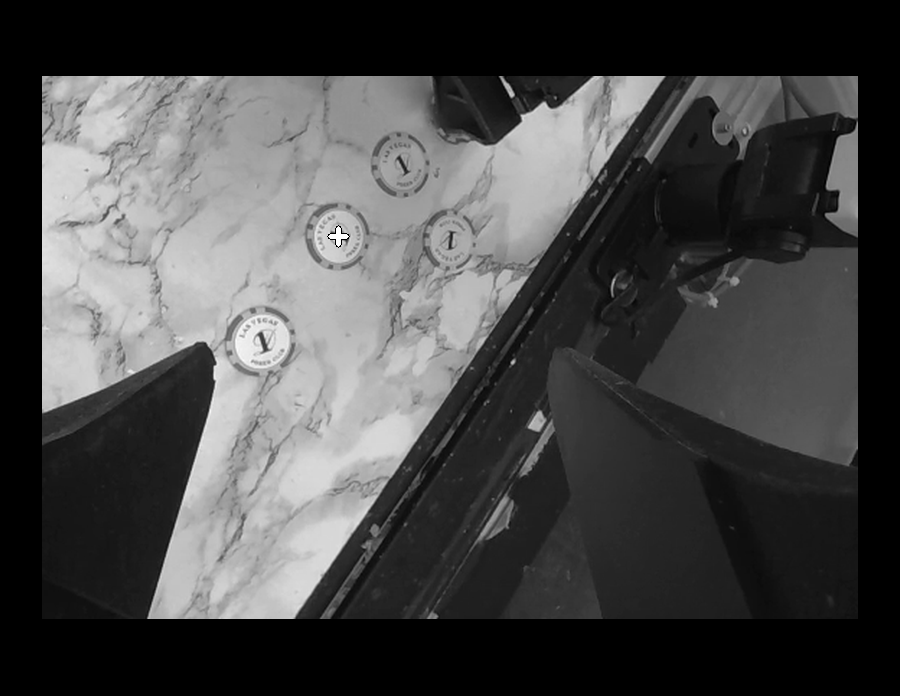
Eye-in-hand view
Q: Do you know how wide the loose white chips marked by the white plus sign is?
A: 37 millimeters
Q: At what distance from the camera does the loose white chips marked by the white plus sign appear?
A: 340 millimeters
